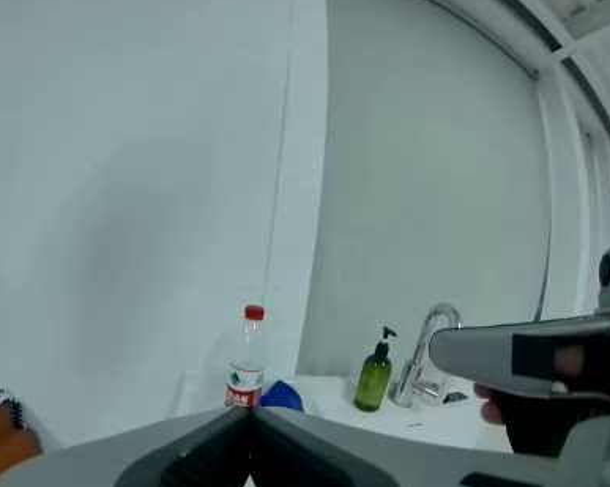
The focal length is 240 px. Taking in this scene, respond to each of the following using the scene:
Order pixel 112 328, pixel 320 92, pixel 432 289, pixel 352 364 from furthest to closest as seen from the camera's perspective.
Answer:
1. pixel 432 289
2. pixel 352 364
3. pixel 320 92
4. pixel 112 328

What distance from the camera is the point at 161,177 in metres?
0.453

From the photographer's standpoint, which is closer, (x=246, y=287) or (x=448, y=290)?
(x=246, y=287)

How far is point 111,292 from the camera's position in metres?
0.403

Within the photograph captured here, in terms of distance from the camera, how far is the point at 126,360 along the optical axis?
0.398 metres

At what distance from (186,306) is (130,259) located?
0.165 metres

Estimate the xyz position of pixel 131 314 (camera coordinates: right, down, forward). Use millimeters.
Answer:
(-374, 144, 412)

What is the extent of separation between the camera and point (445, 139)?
894 millimetres

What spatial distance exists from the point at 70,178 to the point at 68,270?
22.0 centimetres

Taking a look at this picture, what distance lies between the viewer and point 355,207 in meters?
0.756

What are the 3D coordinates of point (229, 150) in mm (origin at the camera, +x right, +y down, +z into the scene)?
(-155, -206, 496)

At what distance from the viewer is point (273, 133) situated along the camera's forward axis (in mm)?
525

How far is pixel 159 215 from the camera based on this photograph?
17.58 inches

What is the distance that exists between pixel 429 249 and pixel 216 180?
728 mm

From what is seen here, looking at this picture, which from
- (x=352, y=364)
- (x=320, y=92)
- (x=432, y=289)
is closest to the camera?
(x=320, y=92)

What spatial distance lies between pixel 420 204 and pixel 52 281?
3.622ft

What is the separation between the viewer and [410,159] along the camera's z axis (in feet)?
2.727

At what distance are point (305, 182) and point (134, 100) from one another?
0.446 metres

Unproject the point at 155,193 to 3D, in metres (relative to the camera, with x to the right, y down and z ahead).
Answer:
(-0.310, -0.120, 0.447)

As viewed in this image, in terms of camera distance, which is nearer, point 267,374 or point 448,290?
point 267,374

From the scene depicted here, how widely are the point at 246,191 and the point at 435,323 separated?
526 millimetres

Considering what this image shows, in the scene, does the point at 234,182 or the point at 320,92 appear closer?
the point at 234,182

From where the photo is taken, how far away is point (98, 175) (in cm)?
41.3
